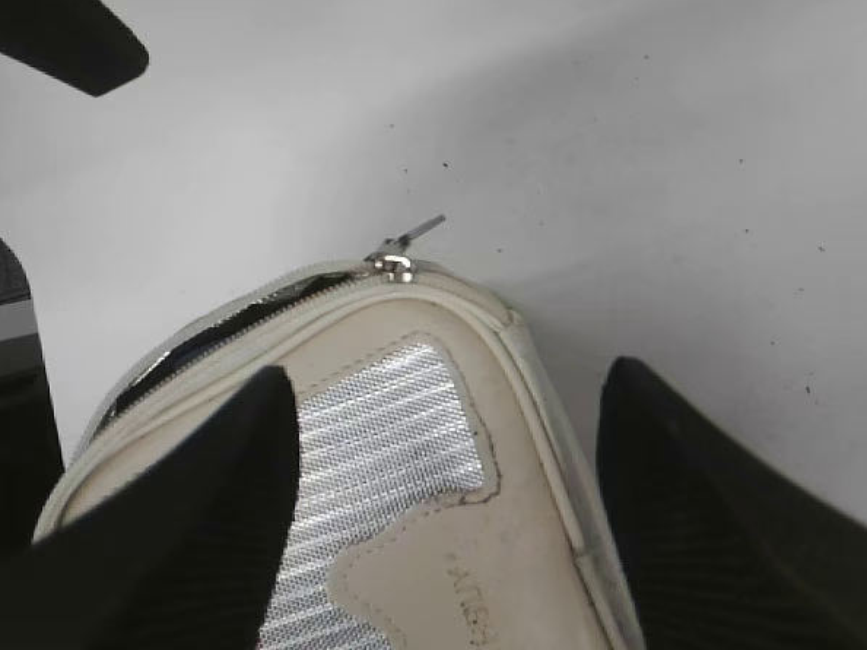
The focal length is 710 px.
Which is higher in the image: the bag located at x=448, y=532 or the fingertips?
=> the fingertips
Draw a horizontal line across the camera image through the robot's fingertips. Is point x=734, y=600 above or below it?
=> below
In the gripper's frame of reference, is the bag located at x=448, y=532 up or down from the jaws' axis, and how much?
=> 56 millimetres down
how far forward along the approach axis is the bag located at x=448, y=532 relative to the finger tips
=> roughly 33 millimetres
